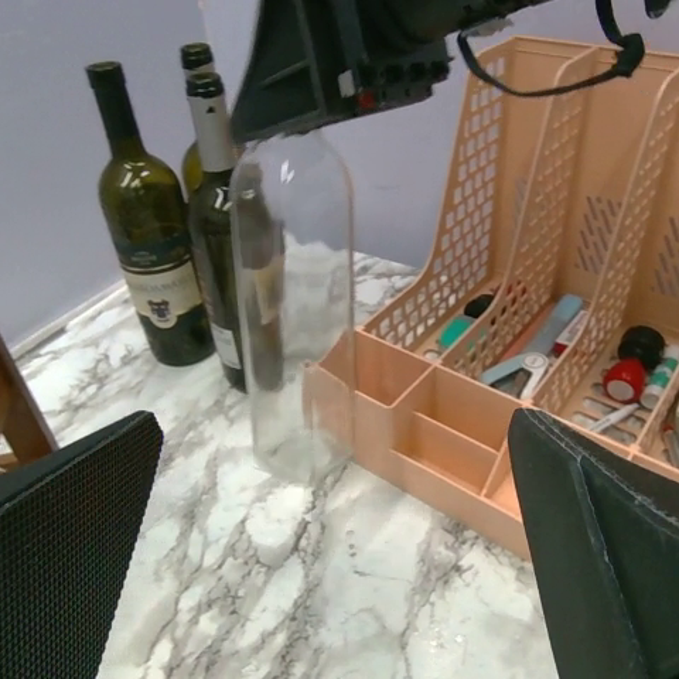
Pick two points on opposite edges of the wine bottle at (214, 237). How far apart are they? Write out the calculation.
Physical size: about 25.1 cm
Edge pixels: (208, 73), (219, 355)
Size in the image = sqrt((219 - 208)^2 + (355 - 73)^2) = 282 px
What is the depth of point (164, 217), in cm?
55.1
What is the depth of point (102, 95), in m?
0.498
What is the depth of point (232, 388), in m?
0.618
